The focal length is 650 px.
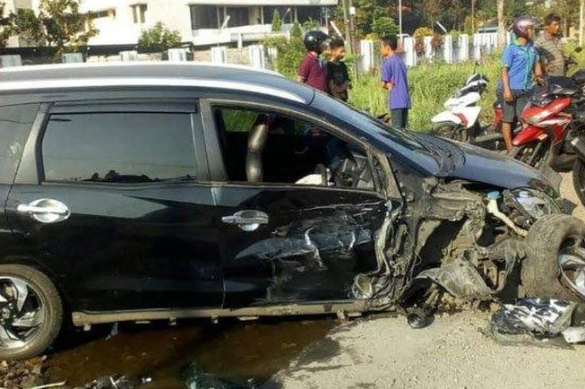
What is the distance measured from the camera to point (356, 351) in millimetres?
4128

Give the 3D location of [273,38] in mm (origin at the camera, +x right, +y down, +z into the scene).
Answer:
(-705, -5851, 24383)

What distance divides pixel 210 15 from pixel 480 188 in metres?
55.7

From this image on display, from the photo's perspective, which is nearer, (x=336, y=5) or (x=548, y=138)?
(x=548, y=138)

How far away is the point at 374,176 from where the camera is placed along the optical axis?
13.7ft

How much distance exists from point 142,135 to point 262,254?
3.45ft

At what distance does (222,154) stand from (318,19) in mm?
64832

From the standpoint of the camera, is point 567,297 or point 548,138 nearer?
point 567,297

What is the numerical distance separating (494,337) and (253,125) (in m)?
2.09

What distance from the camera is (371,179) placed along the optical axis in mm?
4204

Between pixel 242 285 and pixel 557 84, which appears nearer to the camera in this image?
pixel 242 285

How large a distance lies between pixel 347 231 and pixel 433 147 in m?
1.17

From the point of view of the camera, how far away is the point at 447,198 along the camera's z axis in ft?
13.7

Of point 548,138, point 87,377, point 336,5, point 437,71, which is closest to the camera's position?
point 87,377

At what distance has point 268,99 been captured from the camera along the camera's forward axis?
13.7 ft

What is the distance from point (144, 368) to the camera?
4.06 metres

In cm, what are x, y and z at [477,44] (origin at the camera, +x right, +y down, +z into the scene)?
(990, -801, 3488)

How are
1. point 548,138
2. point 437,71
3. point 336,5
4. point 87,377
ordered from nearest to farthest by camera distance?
point 87,377
point 548,138
point 437,71
point 336,5

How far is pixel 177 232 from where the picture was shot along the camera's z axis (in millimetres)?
4012

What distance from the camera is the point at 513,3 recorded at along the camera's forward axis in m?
65.0

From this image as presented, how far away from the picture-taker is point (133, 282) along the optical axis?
4.07m

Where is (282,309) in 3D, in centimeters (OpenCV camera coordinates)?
(-6, 74, 420)

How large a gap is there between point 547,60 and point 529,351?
6.64 meters
